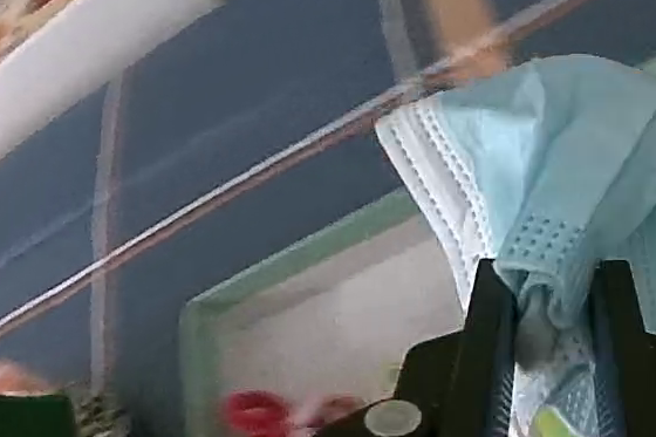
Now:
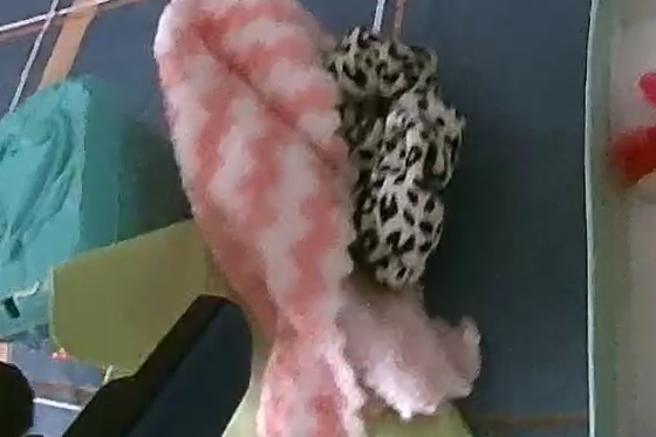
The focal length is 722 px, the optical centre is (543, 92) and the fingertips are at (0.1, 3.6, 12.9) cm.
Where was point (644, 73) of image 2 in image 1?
[232, 394]
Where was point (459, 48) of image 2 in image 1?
[148, 374]
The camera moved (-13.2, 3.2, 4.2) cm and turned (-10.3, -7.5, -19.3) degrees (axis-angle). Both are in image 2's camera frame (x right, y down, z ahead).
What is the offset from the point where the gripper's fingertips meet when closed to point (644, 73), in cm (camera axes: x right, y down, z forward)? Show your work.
Match in image 1: (232, 394)
Lens distortion: too large to triangulate
Depth by eye ~ 21.4 cm
Right of the camera = (x - centre x) * depth / focal length = (644 - 543) * 21.4 / 722 = 3.0 cm
Down from the camera = (y - centre y) * depth / focal length = (73 - 92) * 21.4 / 722 = -0.6 cm
Offset = (right, down, depth) - fingertips = (3.0, -0.6, 21.4) - (0.1, 3.6, 12.9) = (2.9, -4.2, 8.5) cm
Between the fingers? no
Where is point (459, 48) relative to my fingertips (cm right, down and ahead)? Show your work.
Match in image 1: (148, 374)
Lens distortion: too large to triangulate
Depth by eye ~ 26.4 cm
Right of the camera = (x - centre x) * depth / focal length = (459 - 543) * 26.4 / 722 = -3.1 cm
Down from the camera = (y - centre y) * depth / focal length = (48 - 92) * 26.4 / 722 = -1.6 cm
Offset = (right, down, depth) - fingertips = (-3.1, -1.6, 26.4) - (0.1, 3.6, 12.9) = (-3.2, -5.2, 13.5) cm
Between the fingers? no
